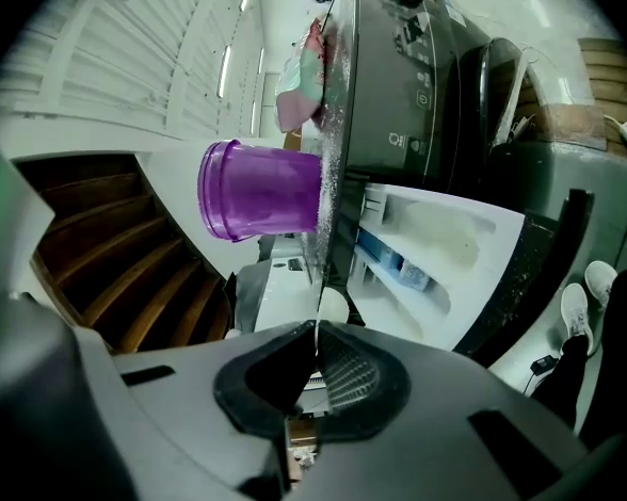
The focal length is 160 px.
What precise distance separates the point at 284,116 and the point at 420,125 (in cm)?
25.1

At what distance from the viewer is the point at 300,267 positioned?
2.016 feet

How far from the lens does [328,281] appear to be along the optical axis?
0.664 feet

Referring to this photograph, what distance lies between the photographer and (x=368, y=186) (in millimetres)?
168

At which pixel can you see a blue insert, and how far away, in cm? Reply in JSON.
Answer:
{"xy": [403, 267], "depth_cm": 14.0}

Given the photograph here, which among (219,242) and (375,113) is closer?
(375,113)

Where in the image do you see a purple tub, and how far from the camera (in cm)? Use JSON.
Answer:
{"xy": [257, 190], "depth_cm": 19.8}

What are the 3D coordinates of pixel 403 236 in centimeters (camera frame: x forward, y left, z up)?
(16.0, -9.8, 1.5)

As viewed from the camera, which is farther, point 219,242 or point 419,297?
point 219,242

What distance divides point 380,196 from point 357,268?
0.356ft

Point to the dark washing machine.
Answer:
(405, 73)

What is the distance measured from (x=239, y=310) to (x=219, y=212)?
1.228ft

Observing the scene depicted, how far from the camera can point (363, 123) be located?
4.56 inches

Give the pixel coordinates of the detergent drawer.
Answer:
[438, 242]

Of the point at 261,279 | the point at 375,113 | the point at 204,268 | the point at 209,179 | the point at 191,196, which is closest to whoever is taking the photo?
the point at 375,113

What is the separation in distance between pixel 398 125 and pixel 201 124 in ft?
11.627

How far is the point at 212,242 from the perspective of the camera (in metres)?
1.498

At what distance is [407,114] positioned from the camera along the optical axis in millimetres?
113

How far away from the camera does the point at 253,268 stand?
65.0 cm

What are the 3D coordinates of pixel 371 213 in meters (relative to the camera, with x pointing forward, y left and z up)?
(0.200, -0.076, 0.048)

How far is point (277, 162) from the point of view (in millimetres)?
202
